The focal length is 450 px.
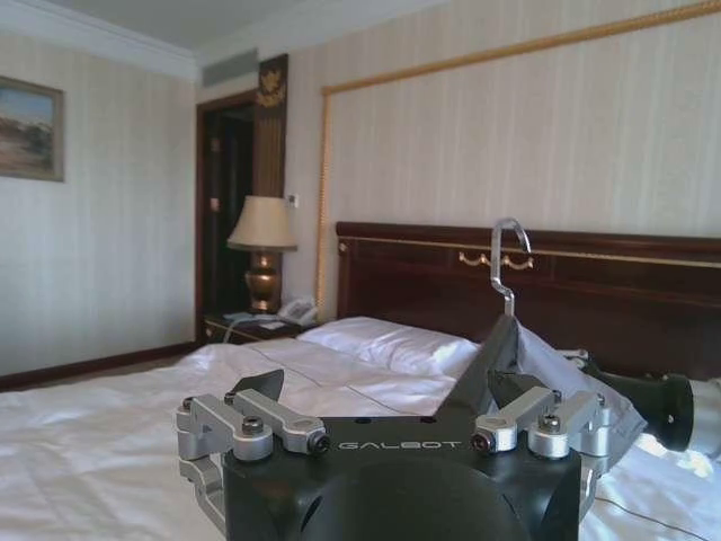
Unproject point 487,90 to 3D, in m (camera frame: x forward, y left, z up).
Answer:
(2.047, -0.578, 0.861)

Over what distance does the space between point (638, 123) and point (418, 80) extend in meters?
1.065

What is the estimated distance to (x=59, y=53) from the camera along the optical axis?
2974mm

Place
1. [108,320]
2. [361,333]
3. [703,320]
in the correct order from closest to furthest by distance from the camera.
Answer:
[703,320]
[361,333]
[108,320]

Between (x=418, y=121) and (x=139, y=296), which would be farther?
(x=139, y=296)

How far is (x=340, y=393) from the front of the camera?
1369mm

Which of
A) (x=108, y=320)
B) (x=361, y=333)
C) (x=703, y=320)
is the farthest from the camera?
(x=108, y=320)

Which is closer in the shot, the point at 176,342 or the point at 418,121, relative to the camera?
the point at 418,121

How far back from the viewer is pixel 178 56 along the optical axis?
3.567 meters

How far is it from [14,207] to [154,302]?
1.170 m

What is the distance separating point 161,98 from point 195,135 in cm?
37.5

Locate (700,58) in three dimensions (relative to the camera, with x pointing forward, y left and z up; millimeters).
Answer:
(1540, -1179, 763)

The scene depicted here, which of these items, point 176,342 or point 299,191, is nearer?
point 299,191

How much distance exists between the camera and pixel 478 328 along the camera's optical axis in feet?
6.905

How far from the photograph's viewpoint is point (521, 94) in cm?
194.8

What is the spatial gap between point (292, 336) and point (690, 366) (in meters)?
1.737

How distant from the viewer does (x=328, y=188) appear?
2.752 m

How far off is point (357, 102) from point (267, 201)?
0.792 m

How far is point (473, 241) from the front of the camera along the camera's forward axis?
206.5cm

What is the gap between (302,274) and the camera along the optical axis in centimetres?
294.8

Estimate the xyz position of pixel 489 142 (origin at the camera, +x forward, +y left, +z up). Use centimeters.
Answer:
(205.5, -58.9, 62.2)

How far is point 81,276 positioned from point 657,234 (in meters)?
3.537

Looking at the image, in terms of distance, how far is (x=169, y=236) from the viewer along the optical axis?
369.0 centimetres
